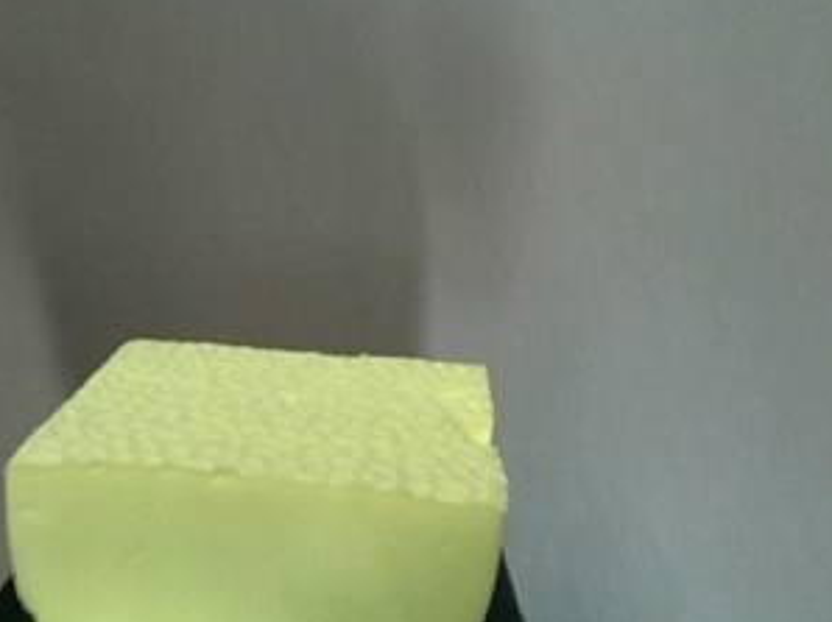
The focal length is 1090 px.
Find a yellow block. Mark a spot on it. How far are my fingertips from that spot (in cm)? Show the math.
Where the fingertips would meet: at (270, 610), depth ~ 16.4 cm
Yellow block: at (258, 536), depth ~ 11.7 cm
Ahead = object depth - fingertip depth = 11.7 - 16.4 = -4.7 cm
Right of the fingertips ~ 0.2 cm
Down from the fingertips ~ -2.6 cm
Straight-line distance = sqrt(ahead**2 + right**2 + down**2) = sqrt((-4.7)**2 + 0.2**2 + (-2.6)**2) = 5.4 cm
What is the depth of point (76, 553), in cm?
12.0
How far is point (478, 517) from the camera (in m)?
0.115
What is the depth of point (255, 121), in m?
0.210
